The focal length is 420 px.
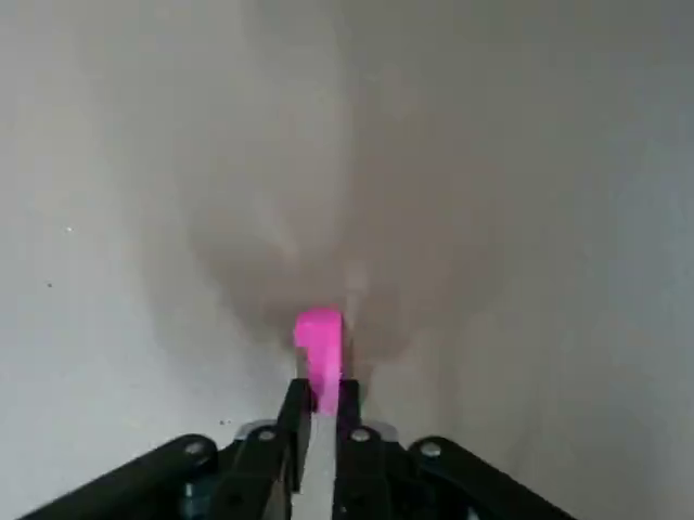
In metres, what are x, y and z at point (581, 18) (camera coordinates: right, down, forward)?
(0.070, -0.075, 0.126)

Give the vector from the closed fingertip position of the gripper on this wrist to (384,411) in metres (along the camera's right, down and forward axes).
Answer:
(0.022, 0.006, 0.008)

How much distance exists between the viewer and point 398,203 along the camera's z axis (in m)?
0.143

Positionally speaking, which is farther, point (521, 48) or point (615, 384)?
point (615, 384)

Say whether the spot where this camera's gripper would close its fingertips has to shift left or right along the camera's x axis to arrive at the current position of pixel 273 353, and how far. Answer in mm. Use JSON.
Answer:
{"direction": "left", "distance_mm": 20}

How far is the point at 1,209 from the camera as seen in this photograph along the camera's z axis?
14.8 cm

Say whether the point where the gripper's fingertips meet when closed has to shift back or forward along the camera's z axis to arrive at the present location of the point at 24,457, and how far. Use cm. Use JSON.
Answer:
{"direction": "forward", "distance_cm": 1.9}

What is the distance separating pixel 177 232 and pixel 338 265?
5.8cm

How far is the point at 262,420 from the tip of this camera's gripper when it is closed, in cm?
2.6

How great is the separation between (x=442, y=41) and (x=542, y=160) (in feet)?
0.163

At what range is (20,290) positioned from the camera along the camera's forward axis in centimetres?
15.6

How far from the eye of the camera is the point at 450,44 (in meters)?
0.129

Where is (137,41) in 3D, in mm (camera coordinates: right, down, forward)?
(-67, -71, 132)

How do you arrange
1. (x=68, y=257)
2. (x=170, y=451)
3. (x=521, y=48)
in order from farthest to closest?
1. (x=68, y=257)
2. (x=521, y=48)
3. (x=170, y=451)

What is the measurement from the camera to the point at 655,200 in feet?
0.456

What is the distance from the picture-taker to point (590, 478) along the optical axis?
0.168 meters

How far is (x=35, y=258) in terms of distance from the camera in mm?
152

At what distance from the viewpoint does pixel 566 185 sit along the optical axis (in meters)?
0.139

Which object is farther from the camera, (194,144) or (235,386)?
(235,386)

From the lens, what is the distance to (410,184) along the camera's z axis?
141 mm

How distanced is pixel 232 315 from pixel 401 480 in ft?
0.281

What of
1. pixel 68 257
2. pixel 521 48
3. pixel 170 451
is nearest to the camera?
pixel 170 451

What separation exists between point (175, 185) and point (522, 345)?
5.36 inches

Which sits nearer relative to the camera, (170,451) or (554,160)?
(170,451)

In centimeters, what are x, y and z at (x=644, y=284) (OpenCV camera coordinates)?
(10.4, 0.6, 14.6)

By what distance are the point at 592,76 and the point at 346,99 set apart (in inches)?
3.04

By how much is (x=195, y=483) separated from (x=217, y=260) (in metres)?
0.075
